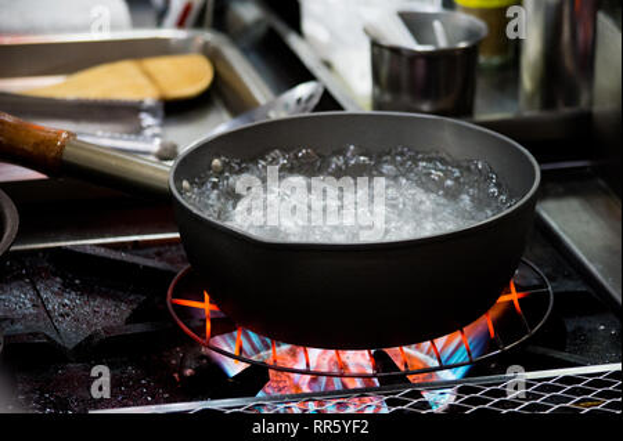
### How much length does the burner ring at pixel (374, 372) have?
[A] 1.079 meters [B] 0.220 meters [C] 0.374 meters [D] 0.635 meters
B

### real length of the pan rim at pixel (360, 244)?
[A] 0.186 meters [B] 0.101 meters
A

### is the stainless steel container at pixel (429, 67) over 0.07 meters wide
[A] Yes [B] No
A

